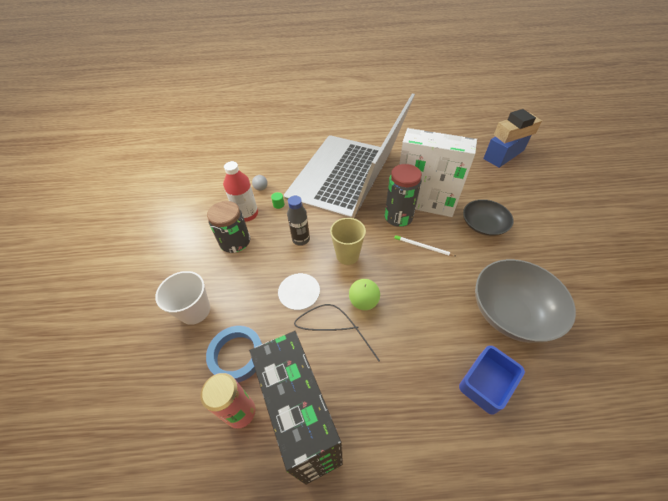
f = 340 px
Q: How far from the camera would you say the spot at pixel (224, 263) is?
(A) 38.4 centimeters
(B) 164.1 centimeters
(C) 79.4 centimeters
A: (C)
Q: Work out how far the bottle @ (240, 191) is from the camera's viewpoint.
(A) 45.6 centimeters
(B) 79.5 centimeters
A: (B)
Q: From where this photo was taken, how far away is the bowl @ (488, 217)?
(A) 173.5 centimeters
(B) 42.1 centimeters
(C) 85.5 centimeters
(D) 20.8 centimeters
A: (C)
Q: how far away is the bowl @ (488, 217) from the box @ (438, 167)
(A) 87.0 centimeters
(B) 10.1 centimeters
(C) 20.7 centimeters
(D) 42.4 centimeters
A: (C)
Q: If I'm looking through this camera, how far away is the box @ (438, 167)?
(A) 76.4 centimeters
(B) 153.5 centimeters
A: (A)
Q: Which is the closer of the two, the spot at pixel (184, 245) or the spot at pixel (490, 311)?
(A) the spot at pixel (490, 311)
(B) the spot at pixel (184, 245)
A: (A)
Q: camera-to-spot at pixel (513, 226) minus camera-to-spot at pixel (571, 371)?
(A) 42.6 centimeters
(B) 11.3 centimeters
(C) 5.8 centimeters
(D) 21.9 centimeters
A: (D)
